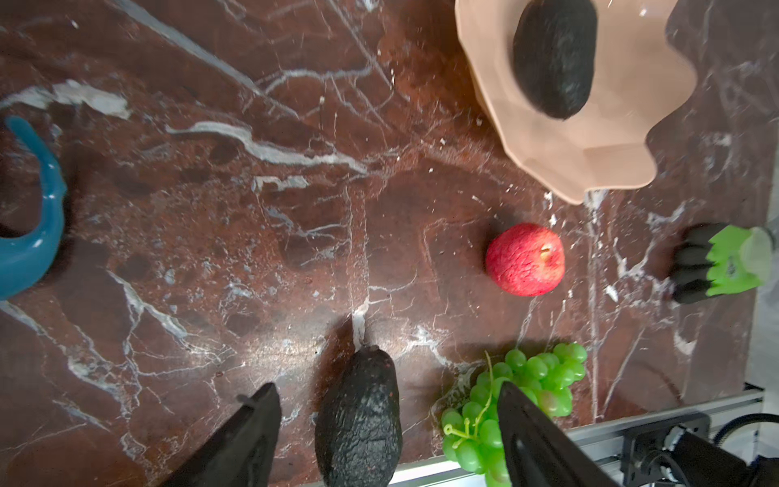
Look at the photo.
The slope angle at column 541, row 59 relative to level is 86°.
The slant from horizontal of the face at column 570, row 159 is 39°.
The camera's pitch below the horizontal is 68°.
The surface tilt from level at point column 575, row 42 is 9°.
